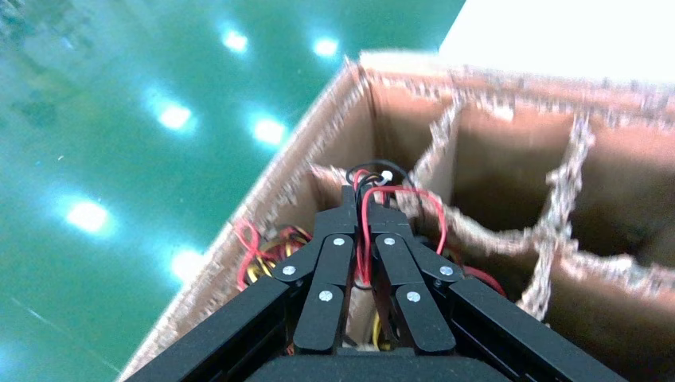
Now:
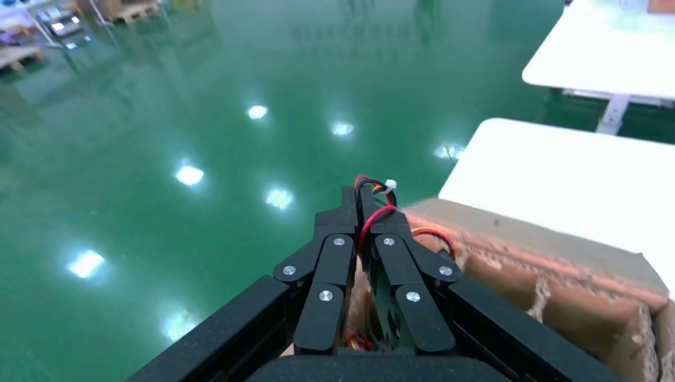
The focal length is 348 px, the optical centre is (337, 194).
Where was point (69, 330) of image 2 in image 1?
[59, 277]
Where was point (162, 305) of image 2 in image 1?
[148, 244]
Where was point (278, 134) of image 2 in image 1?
[253, 54]
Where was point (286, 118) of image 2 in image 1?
[261, 35]
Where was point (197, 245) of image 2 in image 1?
[177, 181]
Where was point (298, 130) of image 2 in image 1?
[275, 48]
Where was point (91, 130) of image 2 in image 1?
[49, 69]
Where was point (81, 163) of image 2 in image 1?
[43, 106]
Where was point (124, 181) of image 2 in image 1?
[92, 121]
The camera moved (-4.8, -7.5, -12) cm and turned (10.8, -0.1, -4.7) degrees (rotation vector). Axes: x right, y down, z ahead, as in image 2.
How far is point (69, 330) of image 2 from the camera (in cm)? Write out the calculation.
Match in image 1: (59, 277)
Lens distortion: small
Corrected for the turn = (59, 277) rotated by (-10.8, 0.1, 4.7) degrees = (35, 325)
Parallax in x = 35 − 69 = -34 px
Pixels from centre = 35 − 337 = -302 px
Depth = (focal length × move right − pixels from centre × move ahead) ÷ parallax = (348 × (-4.8) − (-302) × (-12)) ÷ (-34) = (-1670.4 − 3624) ÷ (-34) = -5294.4 ÷ (-34) = 155.7 cm
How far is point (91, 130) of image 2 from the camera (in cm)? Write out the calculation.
Match in image 1: (49, 69)
Lens distortion: small
Corrected for the turn = (49, 69) rotated by (-10.8, 0.1, 4.7) degrees = (73, 118)
Parallax in x = 73 − 91 = -18 px
Pixels from centre = 73 − 337 = -264 px
Depth = (focal length × move right − pixels from centre × move ahead) ÷ parallax = (348 × (-4.8) − (-264) × (-12)) ÷ (-18) = (-1670.4 − 3168) ÷ (-18) = -4838.4 ÷ (-18) = 268.8 cm
